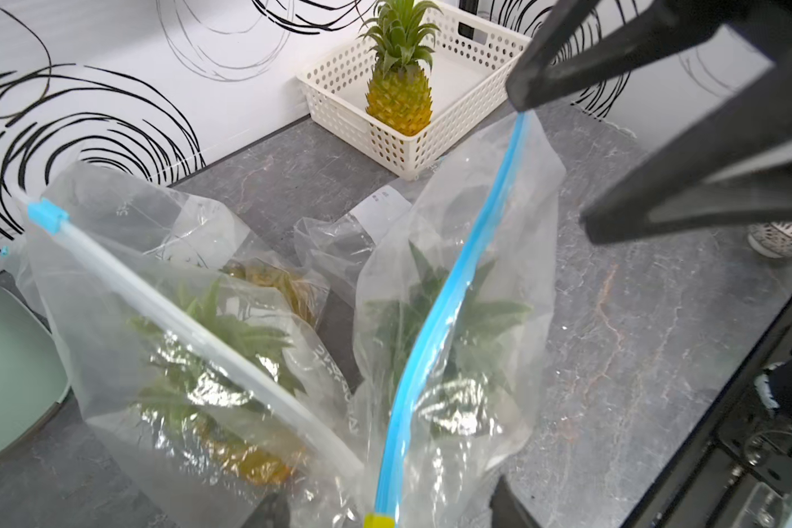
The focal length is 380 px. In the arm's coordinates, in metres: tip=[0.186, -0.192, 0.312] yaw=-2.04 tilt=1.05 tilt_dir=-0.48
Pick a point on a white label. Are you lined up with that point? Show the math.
White label: at (384, 205)
Where the gripper would land if lowered straight down: (385, 523)
Error right in the image ≈ 0.003 m
Error up in the image ≈ 0.355 m
Image right, in the arm's axes = (cos(yaw), sin(yaw)) = (cos(-2.04), sin(-2.04)) = (-0.452, -0.892)
Image up, in the arm's axes = (-sin(yaw), cos(yaw)) = (0.892, -0.452)
Move = error right · image right + error up · image up = 0.003 · (-0.452, -0.892) + 0.355 · (0.892, -0.452) = (0.315, -0.163) m
New position = tip + move = (0.186, -0.192) + (0.315, -0.163) = (0.501, -0.355) m
Distance to move = √(0.315² + (-0.163)²) = 0.355 m
Lined up (within 0.02 m)? 0.355 ≥ 0.02, so no
